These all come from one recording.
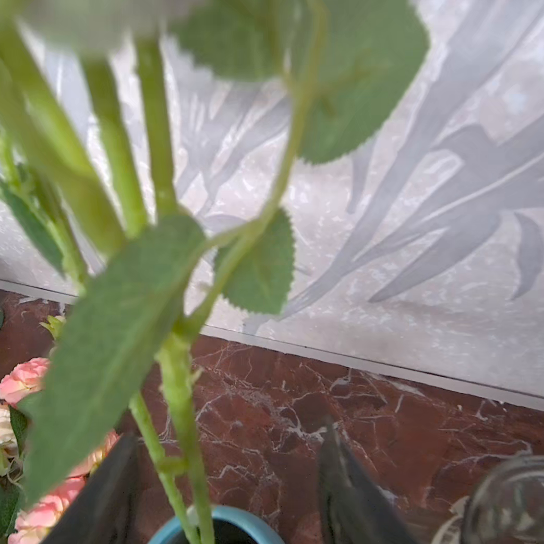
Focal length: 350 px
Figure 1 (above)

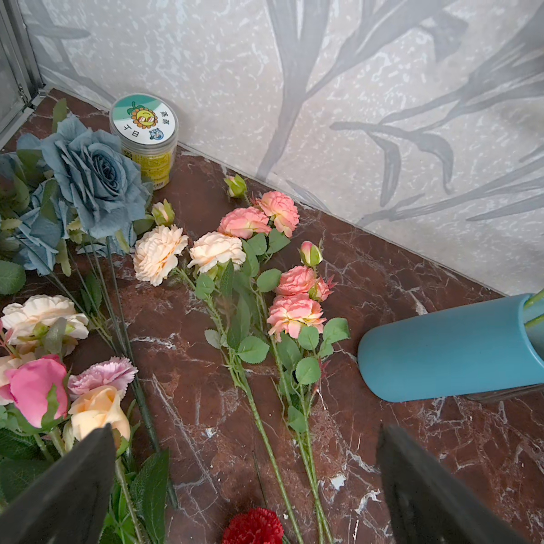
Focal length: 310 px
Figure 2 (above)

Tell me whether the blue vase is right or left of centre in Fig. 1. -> Left
